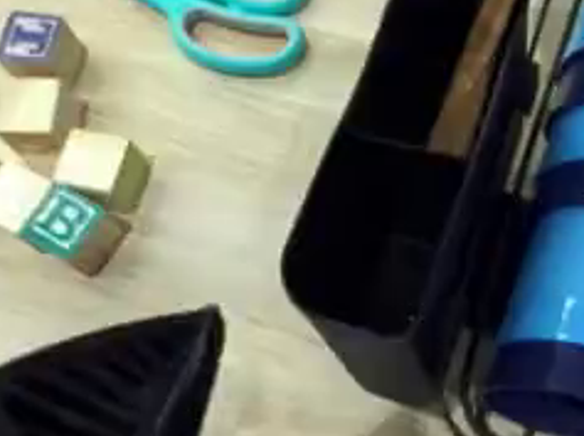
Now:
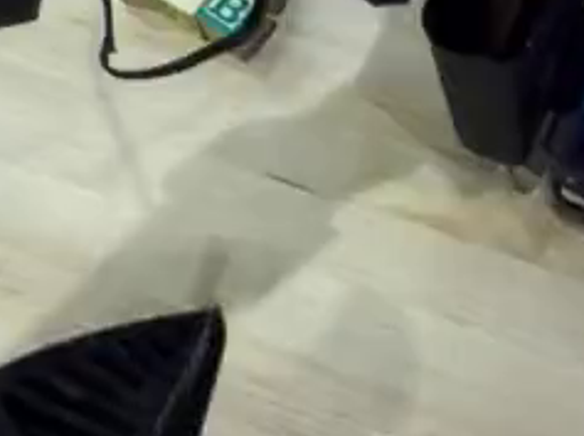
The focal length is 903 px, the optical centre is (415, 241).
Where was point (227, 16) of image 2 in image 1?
[60, 232]
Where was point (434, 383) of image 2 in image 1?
out of view
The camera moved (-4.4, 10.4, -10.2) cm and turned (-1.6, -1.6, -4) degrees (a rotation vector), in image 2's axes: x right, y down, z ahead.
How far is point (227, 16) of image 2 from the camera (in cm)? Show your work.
Match in image 1: (60, 232)
Lens distortion: small
Without the rotation = (60, 232) rotated by (1.6, 1.6, 4) degrees = (91, 183)
Disparity in y = 183 − 16 = 167 px
Pixels from centre = 183 − 241 = -58 px
Depth = (focal length × move down − pixels from centre × move ahead) / disparity = (903 × 10.4 − (-58) × (-10.2)) / 167 = (9391.2 − 591.6) / 167 = 8799.6 / 167 = 52.7 cm
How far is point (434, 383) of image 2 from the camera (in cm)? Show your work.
Match in image 1: out of view, so can't triangulate
Depth ≈ 48.8 cm
